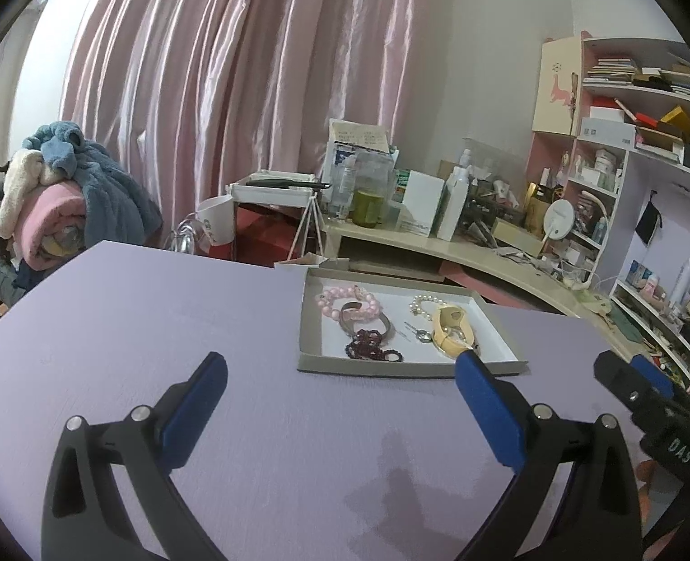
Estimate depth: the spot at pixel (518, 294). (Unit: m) It's roughly 0.735 m from the lens.
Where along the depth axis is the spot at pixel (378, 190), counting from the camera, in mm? Somewhere near 787 mm.
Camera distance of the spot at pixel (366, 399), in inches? I'd say 10.0 in.
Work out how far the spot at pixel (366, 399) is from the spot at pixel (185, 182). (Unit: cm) It comes to 106.0 cm.
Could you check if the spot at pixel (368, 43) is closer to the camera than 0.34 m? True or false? False.
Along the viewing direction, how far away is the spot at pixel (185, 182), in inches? 36.3 in from the camera.
